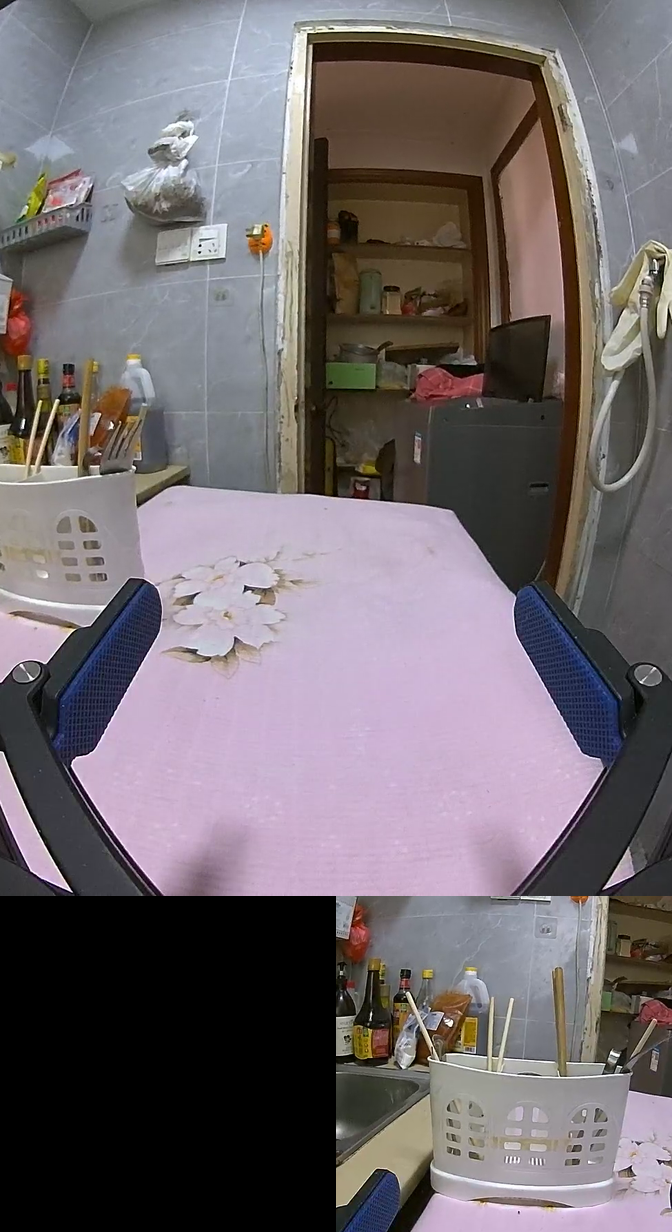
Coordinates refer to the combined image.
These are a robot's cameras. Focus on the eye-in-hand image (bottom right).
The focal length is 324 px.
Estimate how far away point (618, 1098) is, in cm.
27.7
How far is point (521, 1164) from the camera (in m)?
0.278
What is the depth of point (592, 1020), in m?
0.882
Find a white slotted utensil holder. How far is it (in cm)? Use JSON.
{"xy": [530, 1130], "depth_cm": 27.0}
